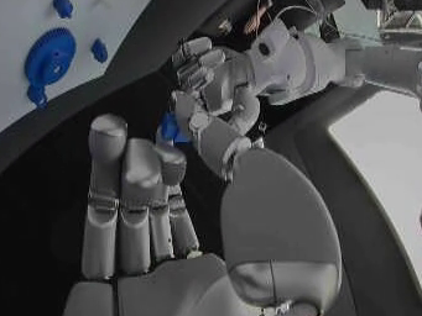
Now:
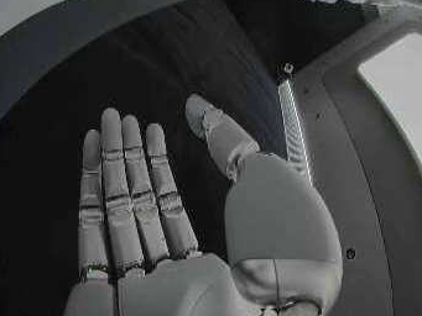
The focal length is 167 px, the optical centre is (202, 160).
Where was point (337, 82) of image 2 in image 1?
[308, 142]
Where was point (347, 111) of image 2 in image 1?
[317, 171]
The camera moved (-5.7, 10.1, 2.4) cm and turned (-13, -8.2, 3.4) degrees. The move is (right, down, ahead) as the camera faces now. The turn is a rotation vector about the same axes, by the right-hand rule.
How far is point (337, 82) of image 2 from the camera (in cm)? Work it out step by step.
In image 1: (308, 142)
Lens distortion: too large to triangulate
Depth ≈ 166.8 cm
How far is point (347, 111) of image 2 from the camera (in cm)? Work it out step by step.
In image 1: (317, 171)
Lens distortion: too large to triangulate
Depth ≈ 140.5 cm
